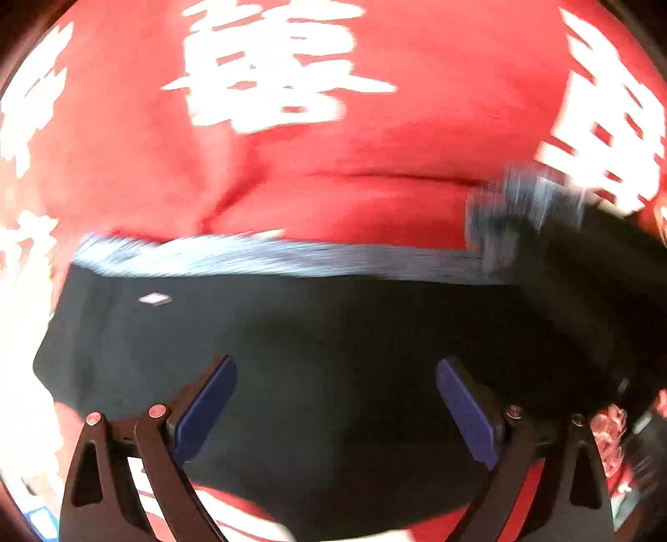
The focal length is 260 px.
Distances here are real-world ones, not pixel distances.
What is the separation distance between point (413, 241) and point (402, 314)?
0.257 feet

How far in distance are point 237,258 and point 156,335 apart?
9.7cm

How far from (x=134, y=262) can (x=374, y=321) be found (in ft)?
0.72

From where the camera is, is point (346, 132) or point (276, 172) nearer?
point (346, 132)

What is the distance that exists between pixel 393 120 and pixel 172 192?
0.23m

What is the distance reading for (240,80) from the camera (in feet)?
0.46

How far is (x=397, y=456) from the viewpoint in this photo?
135 millimetres

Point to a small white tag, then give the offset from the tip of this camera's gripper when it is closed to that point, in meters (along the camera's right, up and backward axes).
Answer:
(155,298), offset (-0.154, 0.021, -0.052)

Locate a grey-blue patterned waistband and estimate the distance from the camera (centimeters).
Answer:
(316,260), 18.5 centimeters

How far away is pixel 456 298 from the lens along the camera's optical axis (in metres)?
0.18

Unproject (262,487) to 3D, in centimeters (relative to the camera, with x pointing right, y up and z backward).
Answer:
(-4.8, -13.7, -12.6)

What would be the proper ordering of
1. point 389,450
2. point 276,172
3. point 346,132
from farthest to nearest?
1. point 276,172
2. point 346,132
3. point 389,450

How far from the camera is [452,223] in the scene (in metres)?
0.23

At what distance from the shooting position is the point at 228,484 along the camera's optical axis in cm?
12.5

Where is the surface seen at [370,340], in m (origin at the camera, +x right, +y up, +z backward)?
(0.025, -0.039, -0.169)

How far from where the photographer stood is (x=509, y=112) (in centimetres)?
14.3

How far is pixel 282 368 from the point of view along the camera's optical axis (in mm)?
166

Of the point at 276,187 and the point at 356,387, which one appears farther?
the point at 276,187

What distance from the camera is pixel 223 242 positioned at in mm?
190
